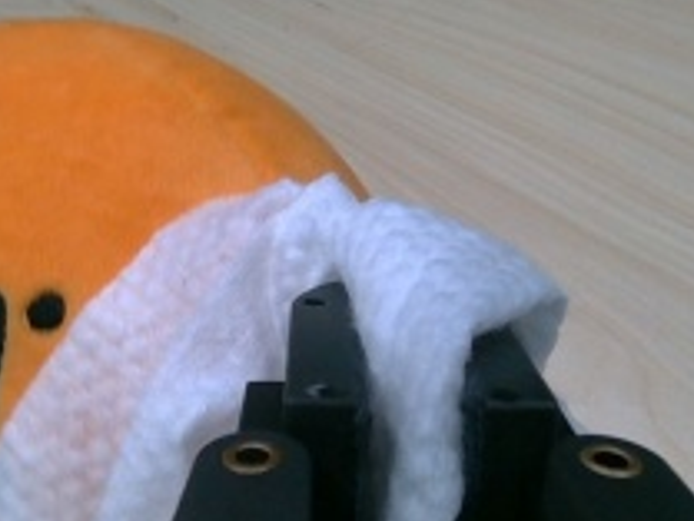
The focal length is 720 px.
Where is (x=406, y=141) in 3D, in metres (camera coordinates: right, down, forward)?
(0.023, -0.047, 0.288)

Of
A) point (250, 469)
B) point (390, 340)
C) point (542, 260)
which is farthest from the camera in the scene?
point (542, 260)

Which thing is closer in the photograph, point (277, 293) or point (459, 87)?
point (277, 293)

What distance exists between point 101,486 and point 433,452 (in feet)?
0.159

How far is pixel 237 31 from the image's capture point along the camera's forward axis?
368 millimetres

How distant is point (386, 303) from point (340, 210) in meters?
0.025

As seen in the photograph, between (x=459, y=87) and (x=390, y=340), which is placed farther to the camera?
(x=459, y=87)

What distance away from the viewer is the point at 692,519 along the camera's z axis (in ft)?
0.198

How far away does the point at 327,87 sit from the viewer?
1.057 ft

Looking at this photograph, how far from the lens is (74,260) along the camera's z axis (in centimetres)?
10.9

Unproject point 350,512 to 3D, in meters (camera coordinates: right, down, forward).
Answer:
(0.000, 0.027, 0.076)

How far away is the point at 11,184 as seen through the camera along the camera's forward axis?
126mm

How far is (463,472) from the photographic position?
7.9cm

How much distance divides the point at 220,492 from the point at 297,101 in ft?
0.883

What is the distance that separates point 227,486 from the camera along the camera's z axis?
0.064 m

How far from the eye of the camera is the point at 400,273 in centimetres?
9.3
